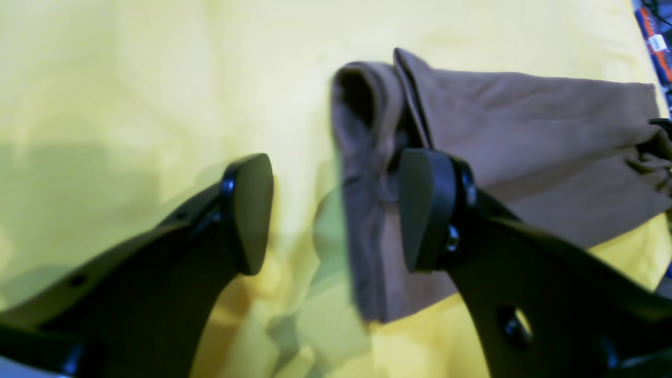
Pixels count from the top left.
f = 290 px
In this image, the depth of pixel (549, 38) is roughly 27.2 cm.
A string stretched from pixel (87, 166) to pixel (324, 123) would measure 9.4 cm.
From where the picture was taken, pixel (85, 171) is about 9.7 cm away.
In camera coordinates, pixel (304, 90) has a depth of 14.0 cm.
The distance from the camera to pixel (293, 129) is 13.5 cm.
